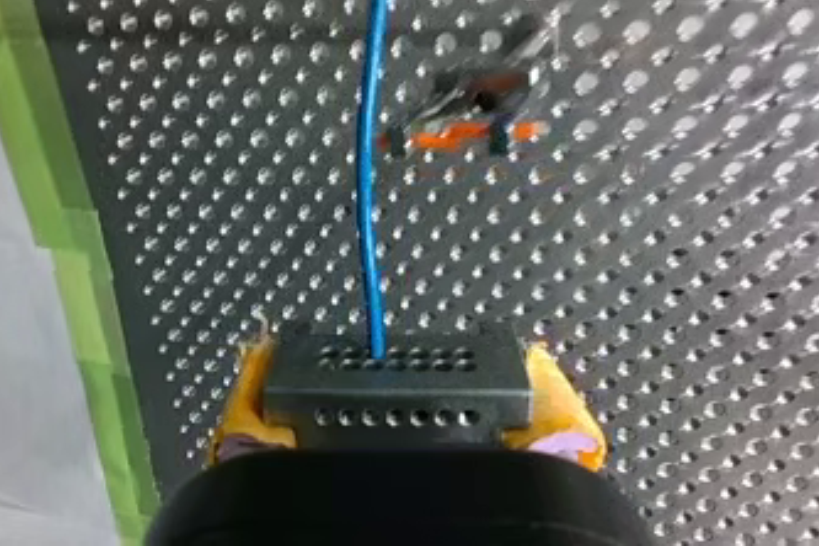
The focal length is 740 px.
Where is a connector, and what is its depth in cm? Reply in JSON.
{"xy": [402, 407], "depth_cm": 11.1}
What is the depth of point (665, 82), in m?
0.307
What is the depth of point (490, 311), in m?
0.377
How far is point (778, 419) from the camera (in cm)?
35.5
